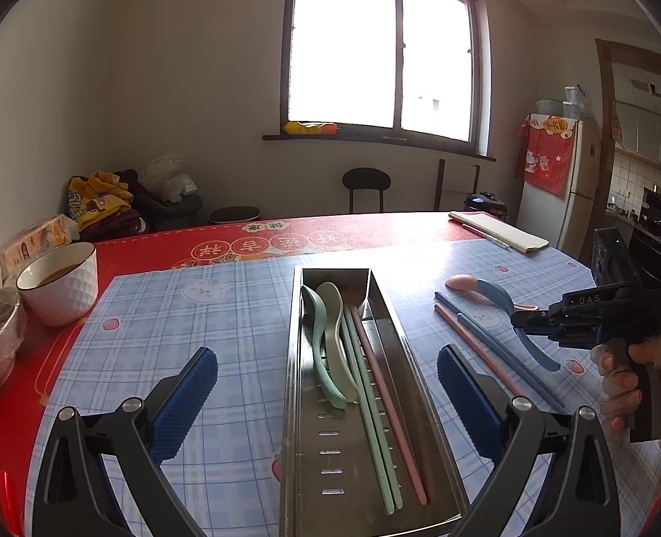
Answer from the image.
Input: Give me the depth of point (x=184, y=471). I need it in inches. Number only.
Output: 5.0
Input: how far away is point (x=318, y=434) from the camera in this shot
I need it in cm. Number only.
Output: 17.2
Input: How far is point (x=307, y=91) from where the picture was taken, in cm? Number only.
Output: 121.7
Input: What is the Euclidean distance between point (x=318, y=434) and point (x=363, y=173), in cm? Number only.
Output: 127.1
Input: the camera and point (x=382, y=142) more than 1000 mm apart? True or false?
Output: true
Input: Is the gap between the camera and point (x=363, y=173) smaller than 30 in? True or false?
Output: false
